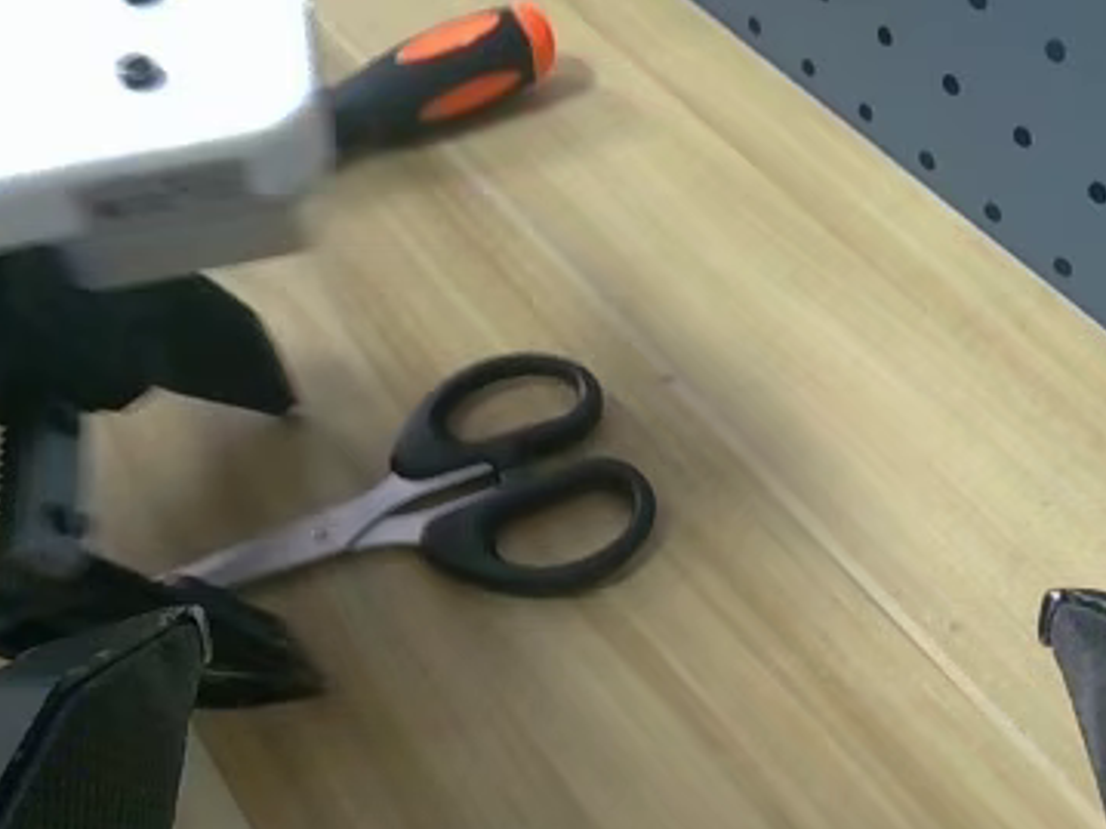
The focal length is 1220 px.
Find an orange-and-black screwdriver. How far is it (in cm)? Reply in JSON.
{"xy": [442, 72], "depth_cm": 33.8}
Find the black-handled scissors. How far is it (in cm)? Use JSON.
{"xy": [472, 500], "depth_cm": 28.6}
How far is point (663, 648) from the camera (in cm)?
26.7
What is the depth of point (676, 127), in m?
0.354
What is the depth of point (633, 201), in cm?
33.9
